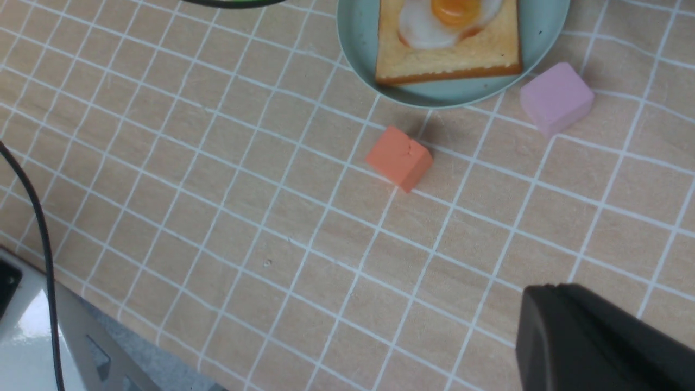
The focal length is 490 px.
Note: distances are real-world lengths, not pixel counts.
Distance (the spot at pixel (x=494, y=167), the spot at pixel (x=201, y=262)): 26.7 cm
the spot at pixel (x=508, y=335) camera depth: 35.6 cm
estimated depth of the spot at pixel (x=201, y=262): 44.4 cm
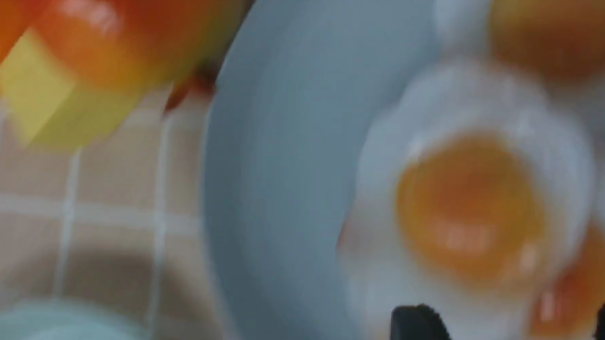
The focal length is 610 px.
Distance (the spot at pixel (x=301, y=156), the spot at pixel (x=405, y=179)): 4.6 cm
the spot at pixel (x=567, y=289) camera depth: 18.1 cm
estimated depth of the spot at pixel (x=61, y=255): 26.3 cm
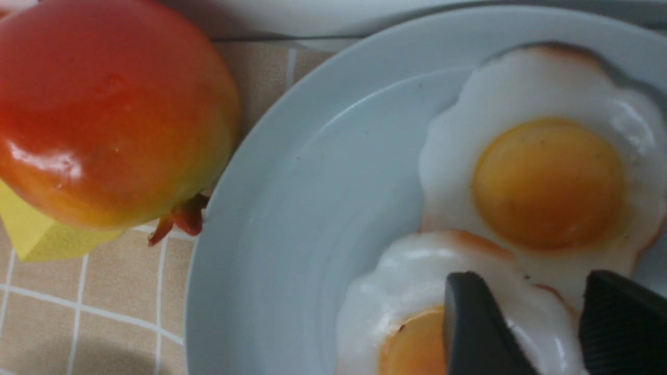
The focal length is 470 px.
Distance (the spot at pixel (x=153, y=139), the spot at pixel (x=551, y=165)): 11.7 cm
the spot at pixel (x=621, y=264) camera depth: 13.3 cm
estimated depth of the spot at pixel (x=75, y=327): 21.5 cm
